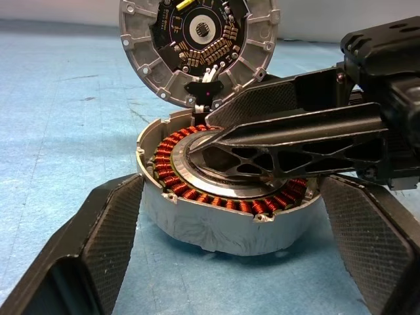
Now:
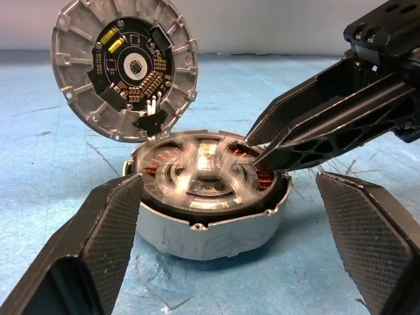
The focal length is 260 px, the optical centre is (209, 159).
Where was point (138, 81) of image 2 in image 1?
[201, 45]
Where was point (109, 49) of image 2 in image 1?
[178, 6]
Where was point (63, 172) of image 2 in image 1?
[113, 135]
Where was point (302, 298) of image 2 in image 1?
hidden
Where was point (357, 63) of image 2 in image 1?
moved
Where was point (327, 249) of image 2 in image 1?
hidden
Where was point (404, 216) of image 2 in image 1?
on the gripper
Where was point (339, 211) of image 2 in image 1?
on the gripper
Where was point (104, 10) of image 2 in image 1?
out of view
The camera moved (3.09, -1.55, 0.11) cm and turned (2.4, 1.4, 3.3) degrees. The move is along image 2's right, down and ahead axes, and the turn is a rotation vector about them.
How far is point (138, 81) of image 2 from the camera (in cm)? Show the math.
Match in image 1: (201, 45)
Lens distortion: small
Corrected for the turn = (201, 45) rotated by (-2.4, -1.4, -3.3) degrees = (189, 58)
Disparity in x = 189 - 138 = 51 px
Pixels from centre = 189 - 209 = -20 px
Depth = (focal length · move right - pixels from centre · move ahead) / disparity = (260 · 3.09 - (-20) · 0.11) / 51 = (803.4 - (-2.2)) / 51 = 805.6 / 51 = 15.8 cm
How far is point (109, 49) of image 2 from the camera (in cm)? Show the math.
Match in image 1: (178, 6)
Lens distortion: small
Corrected for the turn = (178, 6) rotated by (-2.4, -1.4, -3.3) degrees = (164, 22)
Disparity in x = 164 - 109 = 55 px
Pixels from centre = 164 - 209 = -45 px
Depth = (focal length · move right - pixels from centre · move ahead) / disparity = (260 · 3.09 - (-45) · 0.11) / 55 = (803.4 - (-4.95)) / 55 = 808.35 / 55 = 14.7 cm
